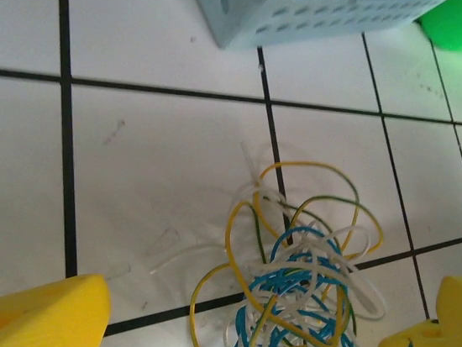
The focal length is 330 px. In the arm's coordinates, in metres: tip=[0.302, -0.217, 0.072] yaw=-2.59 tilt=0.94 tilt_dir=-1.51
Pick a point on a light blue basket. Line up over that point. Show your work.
Light blue basket: pixel (253, 5)
Where the gripper would land: (193, 289)
Error right in the image ≈ 0.000 m
Error up in the image ≈ 0.117 m
Image right, in the arm's axes = (cos(yaw), sin(yaw)) = (cos(-2.59), sin(-2.59)) = (-0.852, -0.524)
Image up, in the arm's axes = (-sin(yaw), cos(yaw)) = (0.524, -0.852)
Move = error right × image right + error up × image up = 0.000 × (-0.852, -0.524) + 0.117 × (0.524, -0.852) = (0.061, -0.100) m
New position = tip + move = (0.302, -0.217) + (0.061, -0.100) = (0.363, -0.317) m
Distance to move = √(0.061² + (-0.100)²) = 0.117 m
Lined up already (within 0.02 m)? 0.117 ≥ 0.02, so no
